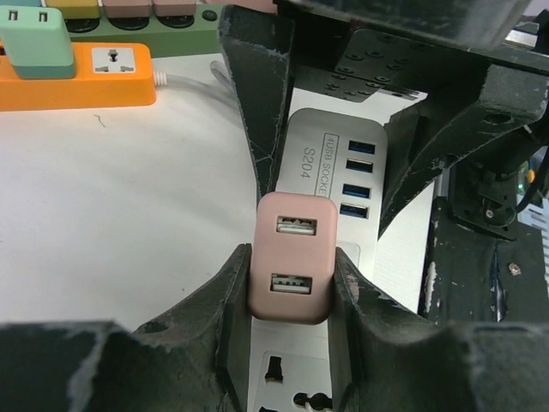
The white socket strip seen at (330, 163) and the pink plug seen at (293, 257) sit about 6.9cm from each other.
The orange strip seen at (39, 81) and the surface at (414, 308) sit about 34.7cm from each other.
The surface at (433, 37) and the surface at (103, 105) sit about 33.2cm from each other.
